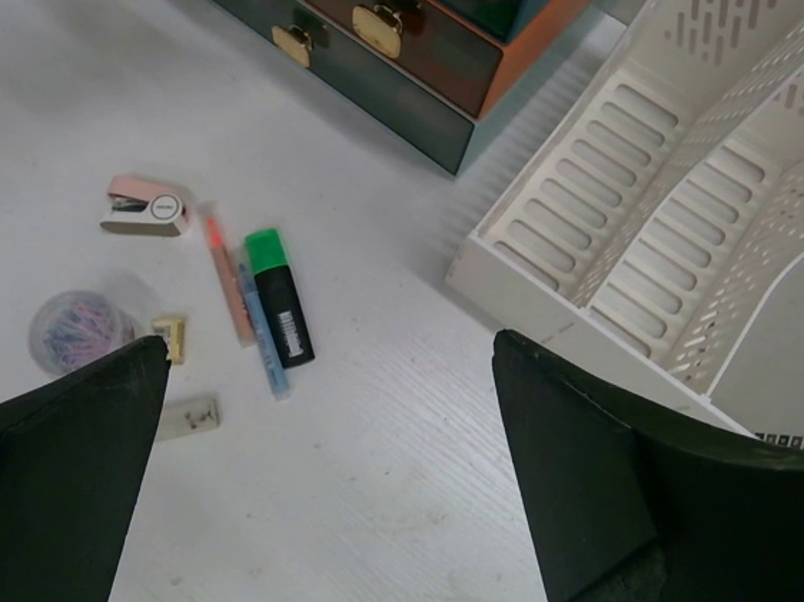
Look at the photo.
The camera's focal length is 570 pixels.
Input: If this image were rotated 180 degrees, which side of the pink stapler would the gripper be on, right or left?
Output: left
Input: Would cropping away the right half of this picture keep the pink stapler in view?
Output: yes
